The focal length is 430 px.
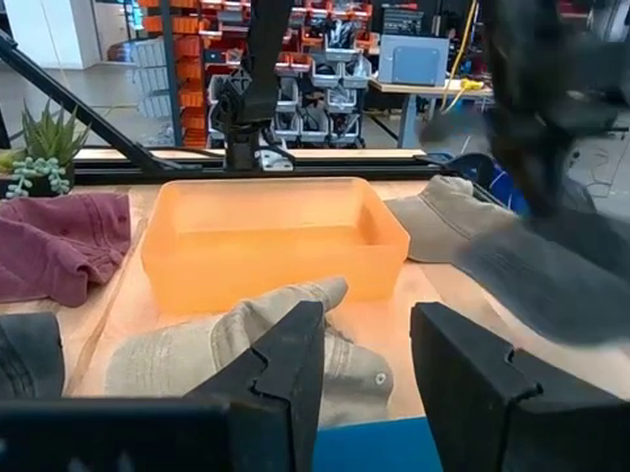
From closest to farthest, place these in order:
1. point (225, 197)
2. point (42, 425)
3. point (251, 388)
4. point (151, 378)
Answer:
point (42, 425) < point (251, 388) < point (151, 378) < point (225, 197)

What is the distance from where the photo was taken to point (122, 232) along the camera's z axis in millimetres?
503

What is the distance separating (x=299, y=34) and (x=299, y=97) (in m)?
0.313

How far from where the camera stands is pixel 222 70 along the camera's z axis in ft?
8.244

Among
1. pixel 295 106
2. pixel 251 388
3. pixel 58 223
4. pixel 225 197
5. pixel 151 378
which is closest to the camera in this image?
pixel 251 388

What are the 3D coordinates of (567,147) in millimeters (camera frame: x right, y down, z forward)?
(195, -68, 321)

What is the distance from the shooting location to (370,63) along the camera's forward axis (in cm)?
232.9

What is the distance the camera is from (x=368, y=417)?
0.288m

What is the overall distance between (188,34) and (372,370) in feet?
8.645

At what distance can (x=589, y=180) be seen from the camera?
3.252 metres

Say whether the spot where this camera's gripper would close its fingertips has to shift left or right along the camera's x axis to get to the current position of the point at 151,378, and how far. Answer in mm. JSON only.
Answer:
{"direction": "left", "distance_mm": 122}

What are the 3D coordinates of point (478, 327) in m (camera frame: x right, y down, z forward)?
(0.033, 0.018, 0.085)

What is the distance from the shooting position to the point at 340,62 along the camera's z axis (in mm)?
2187

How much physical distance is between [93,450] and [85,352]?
372 millimetres

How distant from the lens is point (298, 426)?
66mm

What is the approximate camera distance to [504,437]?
0.061 meters

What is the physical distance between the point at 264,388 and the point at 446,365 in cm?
3.8

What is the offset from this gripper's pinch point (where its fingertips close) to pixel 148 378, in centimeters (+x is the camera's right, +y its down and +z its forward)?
(-12.4, 7.5, 17.5)

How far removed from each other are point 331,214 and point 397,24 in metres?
3.585

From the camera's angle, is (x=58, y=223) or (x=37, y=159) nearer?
(x=58, y=223)

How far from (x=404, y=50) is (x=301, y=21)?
55.7cm

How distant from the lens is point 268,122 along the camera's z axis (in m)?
0.689

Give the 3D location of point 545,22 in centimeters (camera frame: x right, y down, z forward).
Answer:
(17.0, -15.8, 30.8)

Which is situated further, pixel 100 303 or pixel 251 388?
pixel 100 303

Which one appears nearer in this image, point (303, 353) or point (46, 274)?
point (303, 353)

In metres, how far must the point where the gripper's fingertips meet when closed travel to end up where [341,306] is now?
0.323

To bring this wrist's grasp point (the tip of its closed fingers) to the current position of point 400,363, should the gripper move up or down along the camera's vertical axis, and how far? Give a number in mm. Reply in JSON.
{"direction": "down", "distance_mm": 89}
